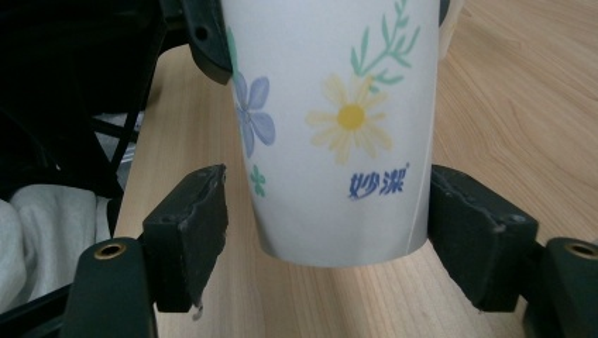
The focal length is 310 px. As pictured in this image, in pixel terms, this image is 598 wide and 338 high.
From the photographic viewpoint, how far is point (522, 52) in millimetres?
304

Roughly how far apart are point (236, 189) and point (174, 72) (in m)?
0.236

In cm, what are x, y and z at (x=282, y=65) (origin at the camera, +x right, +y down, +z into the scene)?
(-0.4, -2.6, 7.6)

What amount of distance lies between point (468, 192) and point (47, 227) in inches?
12.83

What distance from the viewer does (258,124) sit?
0.272 ft

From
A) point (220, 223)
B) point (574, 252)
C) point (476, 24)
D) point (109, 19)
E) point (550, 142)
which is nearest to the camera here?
point (574, 252)

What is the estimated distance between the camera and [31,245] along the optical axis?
0.251 metres

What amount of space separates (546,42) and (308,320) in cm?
35.3

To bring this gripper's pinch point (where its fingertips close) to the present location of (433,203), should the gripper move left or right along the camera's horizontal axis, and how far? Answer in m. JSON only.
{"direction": "right", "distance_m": 0.029}

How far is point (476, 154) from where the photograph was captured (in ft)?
0.772

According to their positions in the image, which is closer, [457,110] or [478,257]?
[478,257]

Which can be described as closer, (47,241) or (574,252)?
(574,252)

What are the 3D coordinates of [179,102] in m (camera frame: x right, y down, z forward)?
(-0.138, -0.079, 0.358)

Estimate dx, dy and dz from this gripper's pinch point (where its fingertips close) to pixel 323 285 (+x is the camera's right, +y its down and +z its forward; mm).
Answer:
(7, 64, 80)

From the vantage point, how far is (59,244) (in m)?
0.262

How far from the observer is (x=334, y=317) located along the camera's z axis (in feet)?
0.588

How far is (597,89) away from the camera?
256 millimetres

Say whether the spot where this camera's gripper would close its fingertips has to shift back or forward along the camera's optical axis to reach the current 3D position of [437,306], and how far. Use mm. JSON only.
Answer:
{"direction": "forward", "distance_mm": 61}

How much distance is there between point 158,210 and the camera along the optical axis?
7.4 centimetres

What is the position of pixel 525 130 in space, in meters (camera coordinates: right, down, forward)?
(0.182, -0.032, 0.242)

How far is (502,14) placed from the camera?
0.355 metres

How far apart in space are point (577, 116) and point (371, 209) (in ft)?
0.854

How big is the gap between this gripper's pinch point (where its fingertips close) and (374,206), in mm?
29

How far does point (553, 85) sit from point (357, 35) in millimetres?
303

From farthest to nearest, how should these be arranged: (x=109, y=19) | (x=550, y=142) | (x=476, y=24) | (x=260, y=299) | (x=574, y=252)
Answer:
1. (x=476, y=24)
2. (x=109, y=19)
3. (x=550, y=142)
4. (x=260, y=299)
5. (x=574, y=252)

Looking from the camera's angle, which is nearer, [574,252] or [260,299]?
[574,252]
